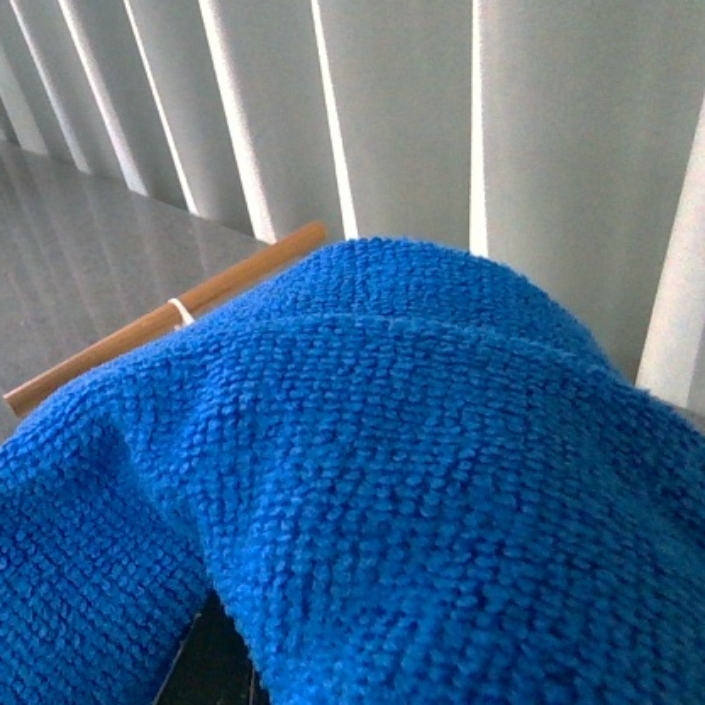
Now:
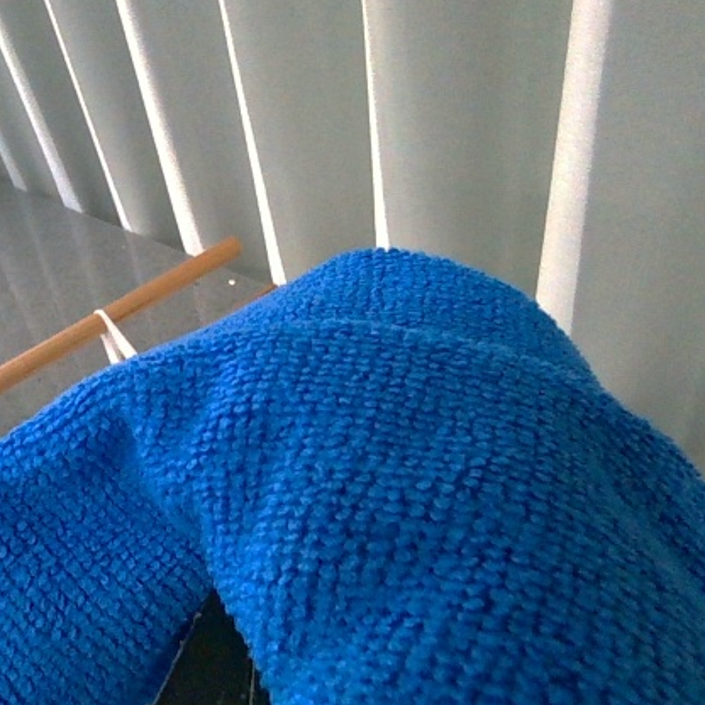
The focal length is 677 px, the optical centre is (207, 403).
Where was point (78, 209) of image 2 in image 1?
[143, 192]
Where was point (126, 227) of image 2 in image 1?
[192, 211]
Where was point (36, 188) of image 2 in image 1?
[100, 172]
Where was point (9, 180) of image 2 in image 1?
[73, 163]
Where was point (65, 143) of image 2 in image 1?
[132, 124]
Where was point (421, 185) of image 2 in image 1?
[525, 166]
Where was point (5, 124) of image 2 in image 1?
[71, 105]
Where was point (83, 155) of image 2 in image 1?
[151, 136]
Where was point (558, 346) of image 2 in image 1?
on the gripper
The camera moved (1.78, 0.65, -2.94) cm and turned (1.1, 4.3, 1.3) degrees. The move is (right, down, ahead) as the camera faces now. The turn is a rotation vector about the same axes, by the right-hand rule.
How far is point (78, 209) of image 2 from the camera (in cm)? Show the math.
Same point in image 1: (143, 192)
Lens distortion: small
With the camera's turn undone = (143, 192) rotated by (-1.1, -4.3, -1.3) degrees = (87, 206)
Parallax in x = 87 - 78 = 9 px, too small to triangulate
Depth by eye: about 92.4 cm
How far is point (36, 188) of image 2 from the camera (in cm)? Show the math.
Same point in image 1: (100, 172)
Lens distortion: small
With the camera's turn undone = (100, 172) rotated by (-1.1, -4.3, -1.3) degrees = (43, 186)
Parallax in x = 43 - 36 = 7 px, too small to triangulate
Depth by eye: about 98.7 cm
